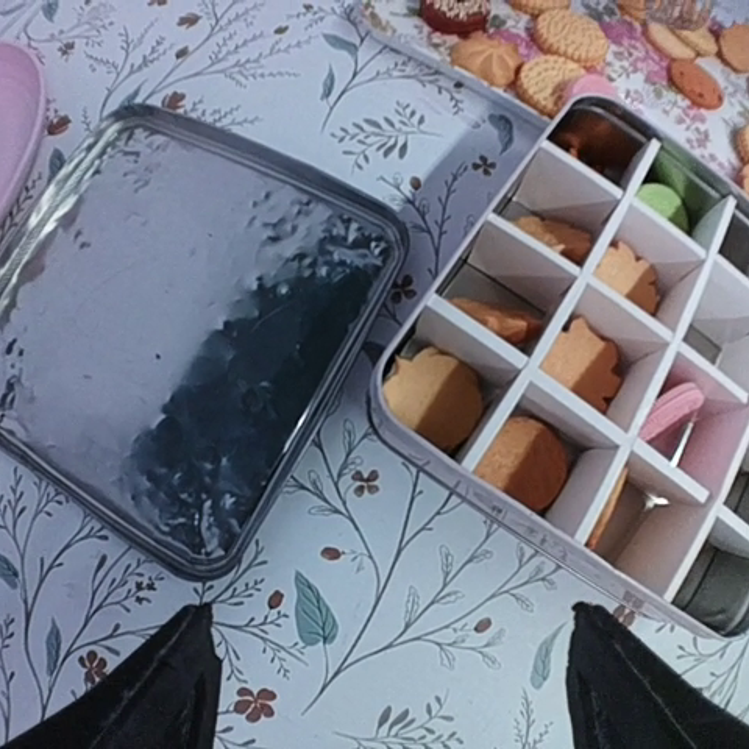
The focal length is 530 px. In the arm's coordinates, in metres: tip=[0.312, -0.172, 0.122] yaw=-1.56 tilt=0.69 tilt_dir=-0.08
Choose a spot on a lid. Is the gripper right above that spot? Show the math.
Lid: at (158, 339)
Going straight down, the gripper lands at: (371, 563)
Gap right in the picture ≈ -0.096 m
Gap up in the picture ≈ 0.093 m
Picture right, in the arm's axes = (cos(yaw), sin(yaw)) = (cos(-1.56), sin(-1.56)) = (0.011, -1.000)
Picture up, in the arm's axes = (-sin(yaw), cos(yaw)) = (1.000, 0.011)
Move = gap right × picture right + gap up × picture up = -0.096 × (0.011, -1.000) + 0.093 × (1.000, 0.011) = (0.092, 0.097) m
New position = tip + move = (0.312, -0.172) + (0.092, 0.097) = (0.404, -0.075) m
Length of the move = √(0.092² + 0.097²) = 0.134 m
Lined up (within 0.02 m)? 0.134 ≥ 0.02, so no
